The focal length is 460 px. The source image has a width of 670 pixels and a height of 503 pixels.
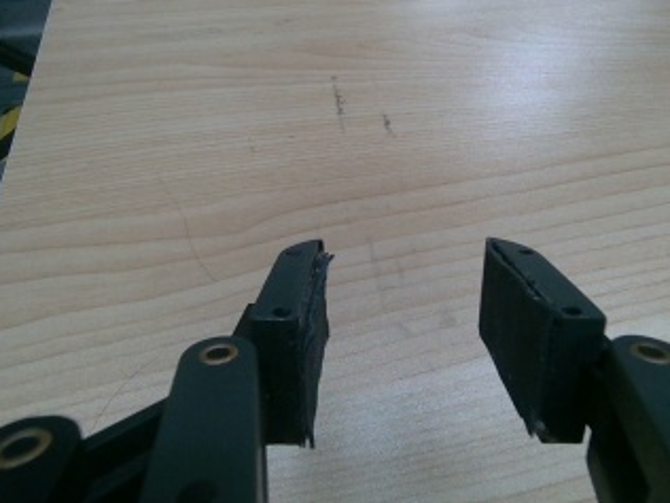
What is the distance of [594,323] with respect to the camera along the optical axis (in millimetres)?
72

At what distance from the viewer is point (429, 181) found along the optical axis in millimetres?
202

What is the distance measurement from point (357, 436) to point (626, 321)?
108 mm

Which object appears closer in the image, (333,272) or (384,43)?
(333,272)

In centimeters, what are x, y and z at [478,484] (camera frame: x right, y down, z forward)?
(4.4, 7.2, 13.9)

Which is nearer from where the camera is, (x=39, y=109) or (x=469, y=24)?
(x=39, y=109)

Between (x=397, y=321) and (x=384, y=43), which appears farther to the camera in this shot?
(x=384, y=43)

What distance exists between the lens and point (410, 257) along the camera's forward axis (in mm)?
182

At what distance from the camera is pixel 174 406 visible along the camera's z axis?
0.204ft

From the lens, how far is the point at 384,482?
0.140 m

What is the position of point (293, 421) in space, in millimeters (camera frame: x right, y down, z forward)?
(-7, 30, 81)

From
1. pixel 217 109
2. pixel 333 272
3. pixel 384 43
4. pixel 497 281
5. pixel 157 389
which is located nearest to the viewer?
pixel 497 281

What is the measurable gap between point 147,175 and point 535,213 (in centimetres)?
17.0

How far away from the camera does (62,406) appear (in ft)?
0.507

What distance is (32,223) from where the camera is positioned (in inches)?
7.63

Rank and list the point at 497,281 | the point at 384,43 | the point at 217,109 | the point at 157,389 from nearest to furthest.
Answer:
1. the point at 497,281
2. the point at 157,389
3. the point at 217,109
4. the point at 384,43

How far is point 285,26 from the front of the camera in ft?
0.863

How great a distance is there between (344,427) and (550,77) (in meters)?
0.206

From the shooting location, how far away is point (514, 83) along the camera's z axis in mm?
235

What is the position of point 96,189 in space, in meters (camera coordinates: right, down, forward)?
(-0.103, -0.027, 0.203)

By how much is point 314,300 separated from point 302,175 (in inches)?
4.86

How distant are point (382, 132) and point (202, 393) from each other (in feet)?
0.579
